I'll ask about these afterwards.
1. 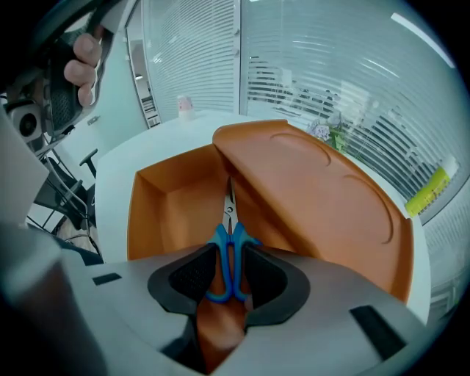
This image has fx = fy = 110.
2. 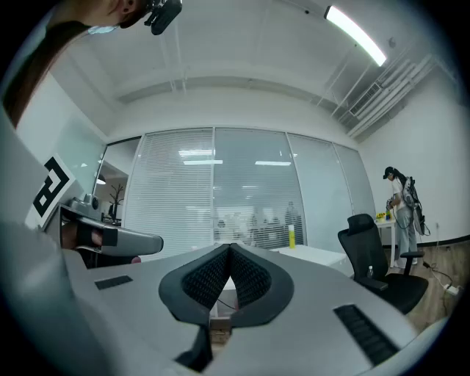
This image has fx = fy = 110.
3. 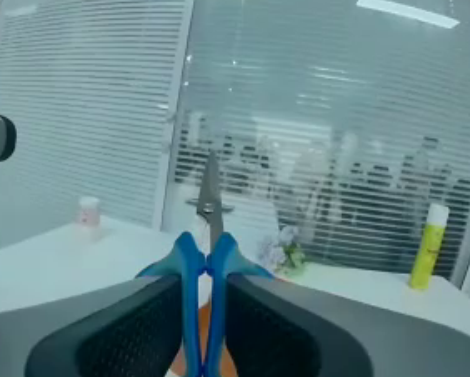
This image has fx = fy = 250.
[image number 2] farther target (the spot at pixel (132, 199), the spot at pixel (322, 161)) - the spot at pixel (322, 161)
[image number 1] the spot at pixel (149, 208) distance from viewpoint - 11 cm
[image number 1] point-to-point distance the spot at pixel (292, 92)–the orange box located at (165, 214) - 51 cm
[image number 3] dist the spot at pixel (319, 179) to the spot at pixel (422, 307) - 44 cm
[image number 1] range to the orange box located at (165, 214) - 14 cm
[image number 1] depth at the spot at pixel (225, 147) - 13 cm
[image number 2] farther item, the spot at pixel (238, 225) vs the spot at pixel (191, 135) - the spot at pixel (191, 135)
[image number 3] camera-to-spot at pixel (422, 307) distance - 55 cm
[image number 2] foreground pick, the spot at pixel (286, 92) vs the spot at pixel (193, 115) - the spot at pixel (193, 115)
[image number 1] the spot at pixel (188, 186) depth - 16 cm
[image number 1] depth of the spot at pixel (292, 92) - 30 cm
